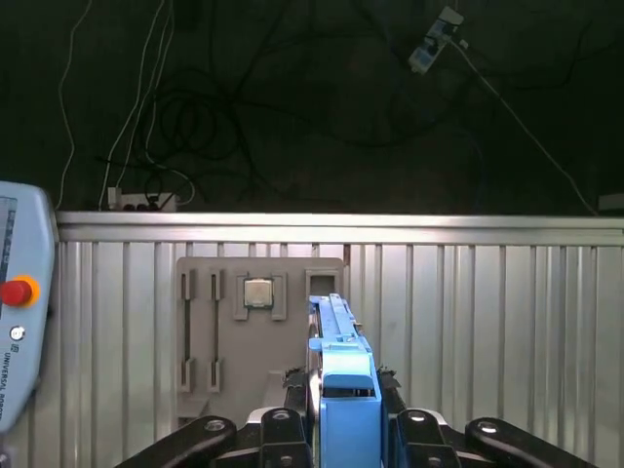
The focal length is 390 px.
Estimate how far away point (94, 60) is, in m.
1.329
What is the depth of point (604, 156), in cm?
132.2
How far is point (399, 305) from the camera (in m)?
0.490
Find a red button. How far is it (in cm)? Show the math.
Pixel: (16, 292)
Opposite edges: (16, 281), (16, 306)
Apparent span = 306 - 281 = 25 px
Actual span: about 2.9 cm
Distance = focal length * actual span / apparent span = 390 * 2.9 / 25 = 45.2 cm
